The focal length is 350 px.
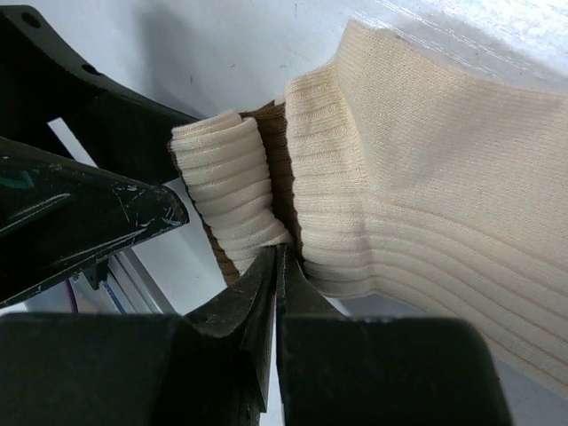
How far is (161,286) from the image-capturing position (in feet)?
0.88

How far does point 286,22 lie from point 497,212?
0.328ft

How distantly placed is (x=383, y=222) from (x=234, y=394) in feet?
0.23

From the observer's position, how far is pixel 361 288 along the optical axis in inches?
4.99

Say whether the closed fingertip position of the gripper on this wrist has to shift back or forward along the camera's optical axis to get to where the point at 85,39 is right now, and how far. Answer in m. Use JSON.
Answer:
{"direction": "forward", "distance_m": 0.101}

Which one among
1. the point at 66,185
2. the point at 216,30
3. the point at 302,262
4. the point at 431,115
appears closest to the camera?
the point at 431,115

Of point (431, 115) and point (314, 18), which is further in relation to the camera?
point (314, 18)

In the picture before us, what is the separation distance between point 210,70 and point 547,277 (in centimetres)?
15.6

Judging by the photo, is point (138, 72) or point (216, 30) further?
point (138, 72)

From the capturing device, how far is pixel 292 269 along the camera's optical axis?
11.3cm

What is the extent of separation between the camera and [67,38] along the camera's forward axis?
27.2 centimetres

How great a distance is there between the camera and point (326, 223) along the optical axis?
12.2 centimetres

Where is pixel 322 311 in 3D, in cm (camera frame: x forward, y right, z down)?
(8.0, 0.7, 2.3)

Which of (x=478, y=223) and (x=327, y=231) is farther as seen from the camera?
(x=327, y=231)

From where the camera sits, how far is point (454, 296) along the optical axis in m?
0.11

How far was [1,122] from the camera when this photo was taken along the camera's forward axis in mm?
150

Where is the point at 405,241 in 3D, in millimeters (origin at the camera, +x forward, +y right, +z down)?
(111, 36, 10)

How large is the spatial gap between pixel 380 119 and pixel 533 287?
6.1cm

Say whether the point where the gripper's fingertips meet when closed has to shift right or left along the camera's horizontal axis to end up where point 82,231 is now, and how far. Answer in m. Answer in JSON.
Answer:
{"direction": "left", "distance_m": 0.068}

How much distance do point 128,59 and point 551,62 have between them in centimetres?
22.0

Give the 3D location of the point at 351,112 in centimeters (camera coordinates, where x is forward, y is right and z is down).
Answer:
(11.0, 1.9, -3.1)

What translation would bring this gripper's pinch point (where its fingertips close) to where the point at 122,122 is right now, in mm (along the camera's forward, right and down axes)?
(17, -75, -61)

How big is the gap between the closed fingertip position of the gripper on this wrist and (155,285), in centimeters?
16.8

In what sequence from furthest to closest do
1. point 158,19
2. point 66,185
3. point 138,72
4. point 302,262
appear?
point 138,72
point 158,19
point 302,262
point 66,185

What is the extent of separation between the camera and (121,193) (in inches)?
4.46

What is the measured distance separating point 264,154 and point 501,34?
8.5cm

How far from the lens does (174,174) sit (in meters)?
0.18
